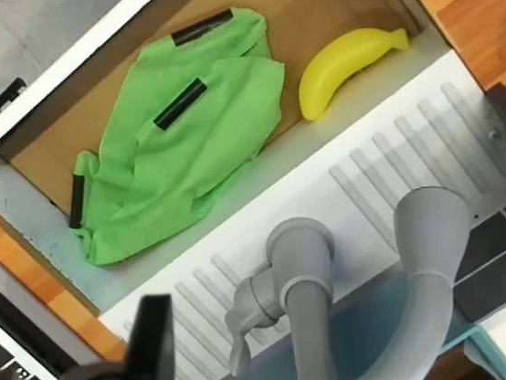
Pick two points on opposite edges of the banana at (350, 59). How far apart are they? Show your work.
Actual size ≈ 8.1 cm
Edges: (300, 100), (385, 31)
Size in pixels = √((385 - 300)² + (100 - 31)²) = 109 px
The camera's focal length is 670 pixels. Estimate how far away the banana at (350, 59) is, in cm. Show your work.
Distance = focal length × actual size / size in pixels = 670 × 8.1 / 109 = 49.8 cm
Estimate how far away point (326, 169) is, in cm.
47.0
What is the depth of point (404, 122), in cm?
45.4
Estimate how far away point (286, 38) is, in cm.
52.6
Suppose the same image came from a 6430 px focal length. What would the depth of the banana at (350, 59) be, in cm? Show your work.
Distance = focal length × actual size / size in pixels = 6430 × 8.1 / 109 = 477.8 cm
